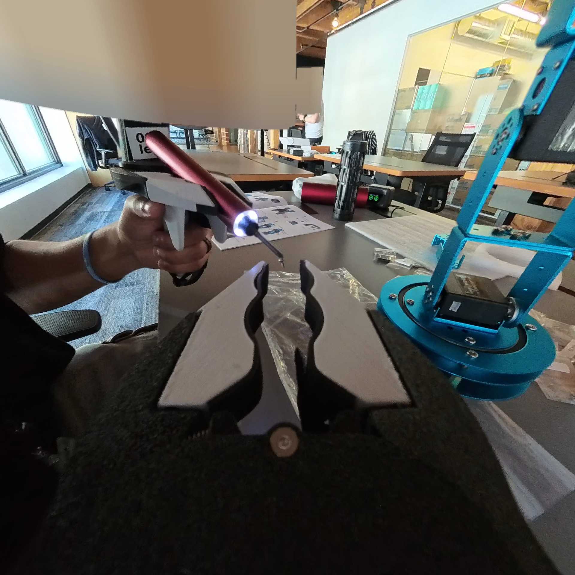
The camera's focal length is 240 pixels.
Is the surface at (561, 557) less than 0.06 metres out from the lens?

no

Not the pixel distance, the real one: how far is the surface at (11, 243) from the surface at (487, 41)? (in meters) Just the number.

5.504

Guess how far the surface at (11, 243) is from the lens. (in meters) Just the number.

0.305

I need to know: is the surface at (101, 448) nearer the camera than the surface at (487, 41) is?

yes

